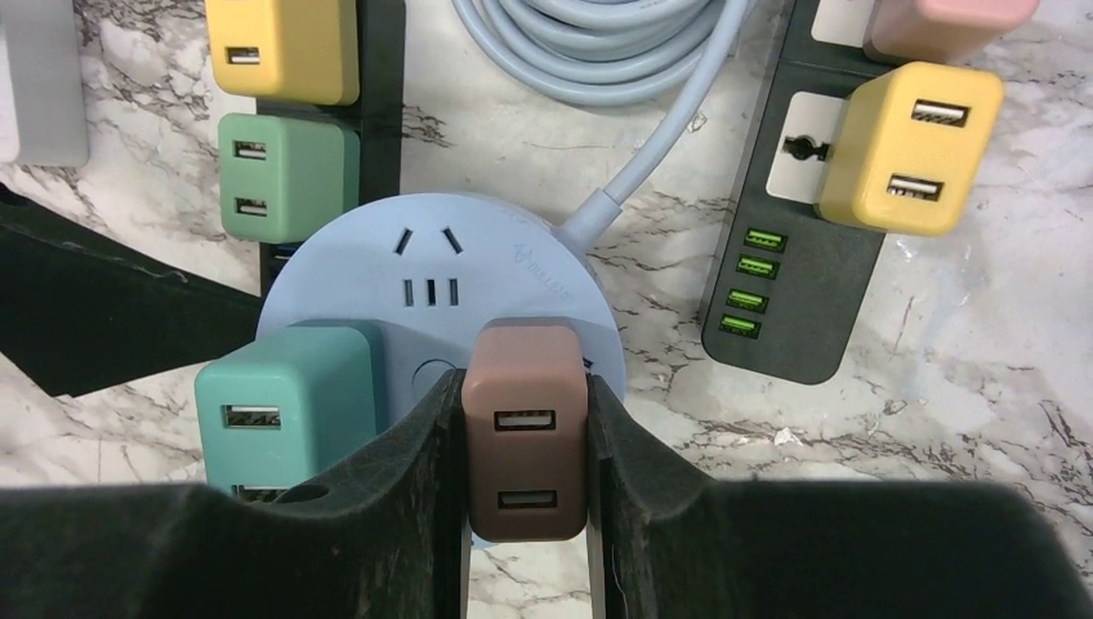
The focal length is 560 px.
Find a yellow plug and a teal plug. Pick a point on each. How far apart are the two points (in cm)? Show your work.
Yellow plug: at (909, 147), depth ≈ 13.8 cm
Teal plug: at (294, 392), depth ≈ 11.4 cm
Difference in the image plane ≈ 15.3 cm
Depth difference = 13.8 - 11.4 = 2.4 cm
Distance = sqrt(difference in the image plane^2 + depth difference^2) = sqrt(15.3^2 + 2.4^2) = 15.5 cm
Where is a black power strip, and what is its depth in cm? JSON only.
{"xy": [790, 271], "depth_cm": 19.2}
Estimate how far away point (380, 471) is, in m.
0.083
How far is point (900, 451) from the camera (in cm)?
22.5
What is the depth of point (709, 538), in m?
0.043
